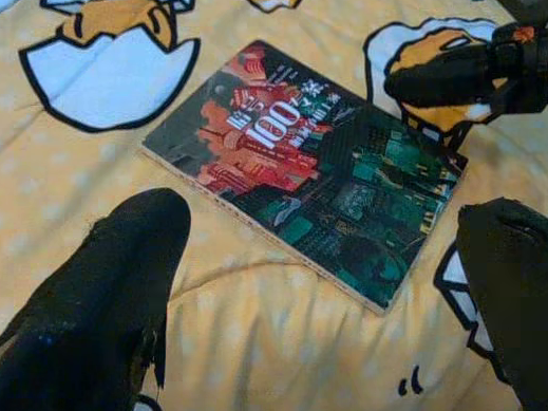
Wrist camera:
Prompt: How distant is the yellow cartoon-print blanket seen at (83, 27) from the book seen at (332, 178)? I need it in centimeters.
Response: 25.1 cm

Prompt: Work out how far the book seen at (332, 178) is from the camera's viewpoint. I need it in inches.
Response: 12.2 in

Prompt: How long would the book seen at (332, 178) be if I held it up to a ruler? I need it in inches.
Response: 8.0 in

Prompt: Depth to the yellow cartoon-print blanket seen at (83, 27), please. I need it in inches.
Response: 14.5 in

